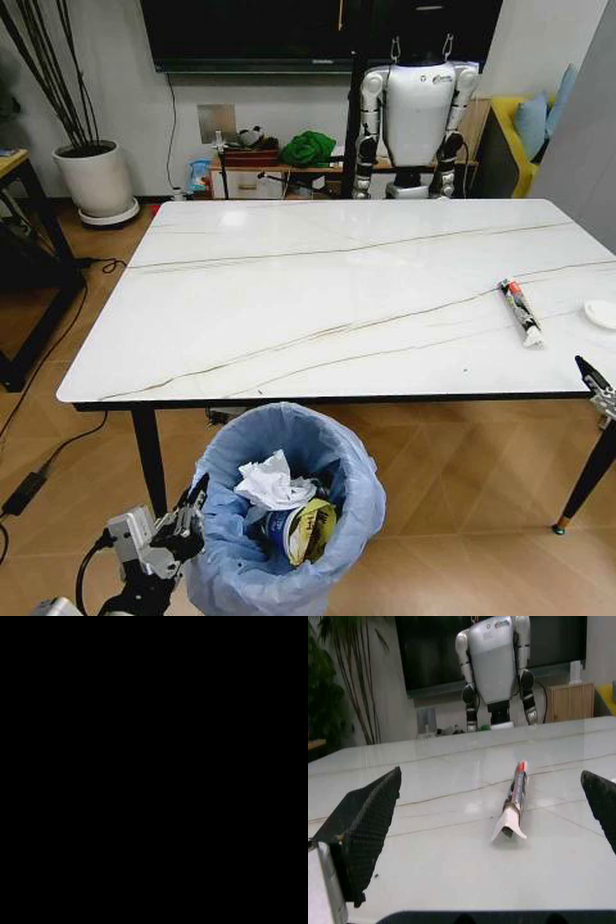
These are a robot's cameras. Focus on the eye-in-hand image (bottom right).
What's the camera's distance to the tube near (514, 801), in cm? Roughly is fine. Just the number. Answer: 30
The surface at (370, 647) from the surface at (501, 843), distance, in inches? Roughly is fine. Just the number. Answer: 112
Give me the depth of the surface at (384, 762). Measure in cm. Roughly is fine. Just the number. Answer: 77
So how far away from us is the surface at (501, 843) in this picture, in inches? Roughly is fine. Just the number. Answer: 11
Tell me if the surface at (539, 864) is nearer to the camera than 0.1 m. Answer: Nope.
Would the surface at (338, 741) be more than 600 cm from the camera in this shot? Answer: Nope.
